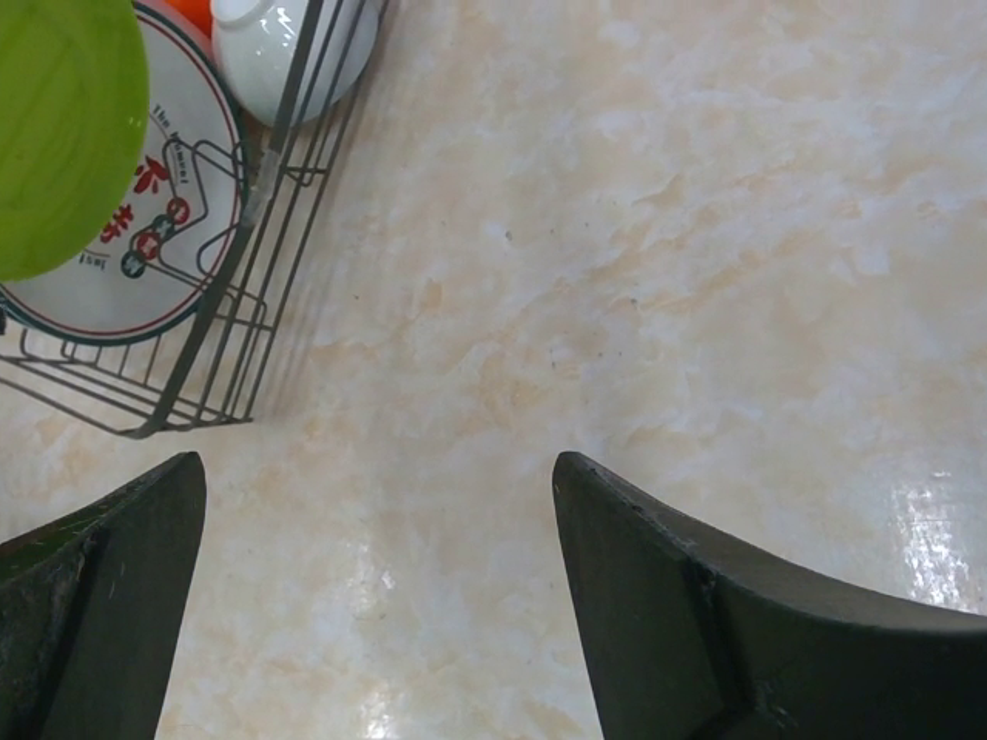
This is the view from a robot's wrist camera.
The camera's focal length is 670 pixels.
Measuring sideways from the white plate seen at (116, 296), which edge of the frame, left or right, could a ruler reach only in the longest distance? right
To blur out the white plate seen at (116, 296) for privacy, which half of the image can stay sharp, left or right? right
